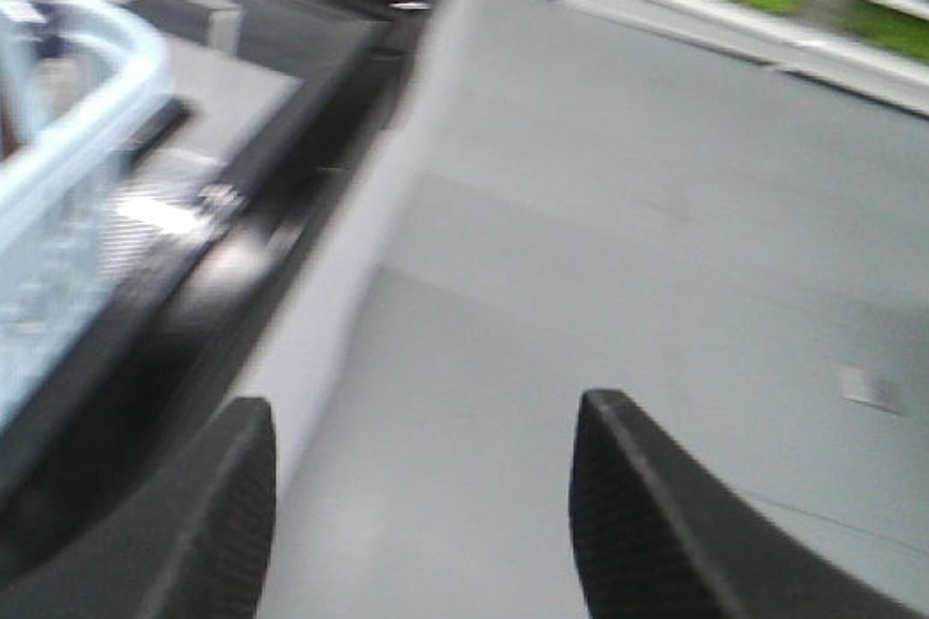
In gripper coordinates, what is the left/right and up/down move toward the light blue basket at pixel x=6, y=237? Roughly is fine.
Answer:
Shift 148 mm to the left and 45 mm down.
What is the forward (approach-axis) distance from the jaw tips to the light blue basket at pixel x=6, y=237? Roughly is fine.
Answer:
191 mm more.
